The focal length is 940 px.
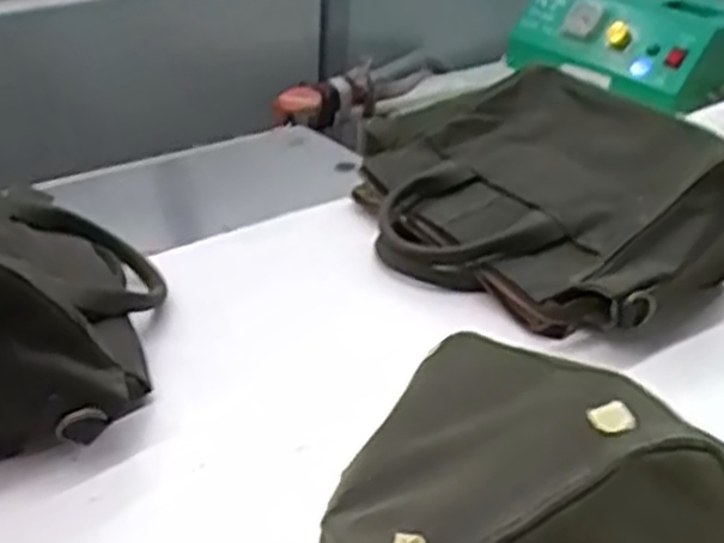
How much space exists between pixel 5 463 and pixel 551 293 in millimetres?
372

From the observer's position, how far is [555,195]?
73.7 centimetres

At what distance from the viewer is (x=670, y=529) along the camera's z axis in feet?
0.912

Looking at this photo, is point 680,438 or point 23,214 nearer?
point 680,438

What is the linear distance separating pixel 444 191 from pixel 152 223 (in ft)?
1.009

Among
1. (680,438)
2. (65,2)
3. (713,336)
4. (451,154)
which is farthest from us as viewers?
(65,2)

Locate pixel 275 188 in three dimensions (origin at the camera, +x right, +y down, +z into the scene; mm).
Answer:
(-90, -87, 982)

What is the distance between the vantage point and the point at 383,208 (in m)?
0.754

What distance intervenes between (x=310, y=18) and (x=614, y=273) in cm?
113.9

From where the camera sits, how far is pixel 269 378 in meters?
0.594

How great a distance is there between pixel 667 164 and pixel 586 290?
5.26 inches

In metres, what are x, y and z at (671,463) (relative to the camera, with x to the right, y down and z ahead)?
(0.088, 0.054, 0.270)

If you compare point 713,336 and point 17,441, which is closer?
point 17,441

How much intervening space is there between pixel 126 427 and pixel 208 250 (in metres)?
0.231

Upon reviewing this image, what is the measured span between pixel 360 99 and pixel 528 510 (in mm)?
1165

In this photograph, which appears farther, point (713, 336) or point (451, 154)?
point (451, 154)

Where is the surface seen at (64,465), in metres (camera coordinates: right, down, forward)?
(-0.161, 0.105, 0.501)

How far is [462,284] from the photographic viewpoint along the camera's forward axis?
694 millimetres

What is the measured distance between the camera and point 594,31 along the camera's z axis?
53.82 inches

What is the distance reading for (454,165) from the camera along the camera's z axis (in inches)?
31.01

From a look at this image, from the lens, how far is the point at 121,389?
50.5cm

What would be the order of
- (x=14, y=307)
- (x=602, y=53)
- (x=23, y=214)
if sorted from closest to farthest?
(x=14, y=307) < (x=23, y=214) < (x=602, y=53)

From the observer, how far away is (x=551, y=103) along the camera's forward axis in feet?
2.683
